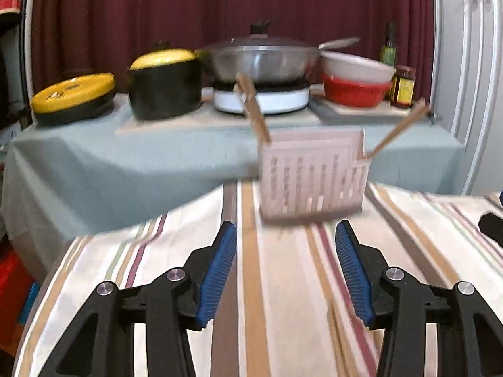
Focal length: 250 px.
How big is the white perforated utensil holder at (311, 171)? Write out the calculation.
Actual size ≈ 15.3 cm
Opposite edges: (314, 127), (316, 216)
Size in pixels = √((316 − 314)² + (216 − 127)²) = 89 px
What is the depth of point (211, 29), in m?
0.861
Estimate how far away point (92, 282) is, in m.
0.255
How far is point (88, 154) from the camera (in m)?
0.438
